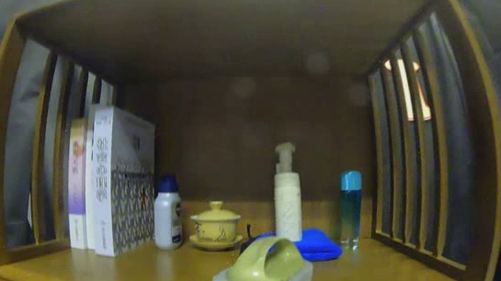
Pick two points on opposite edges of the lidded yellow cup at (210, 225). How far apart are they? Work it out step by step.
Physical size: about 7.4 cm
Opposite edges: (192, 225), (239, 225)
Apparent size = 239 - 192 = 47 px
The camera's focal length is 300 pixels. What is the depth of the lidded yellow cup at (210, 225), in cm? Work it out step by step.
Distance from the camera = focal length * physical size / apparent size = 300 * 7.4 / 47 = 47.2 cm
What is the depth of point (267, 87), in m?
0.575
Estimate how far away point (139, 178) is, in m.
0.496
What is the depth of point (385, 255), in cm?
38.4
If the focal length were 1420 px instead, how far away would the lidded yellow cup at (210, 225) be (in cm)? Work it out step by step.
Distance from the camera = focal length * physical size / apparent size = 1420 * 7.4 / 47 = 223.6 cm
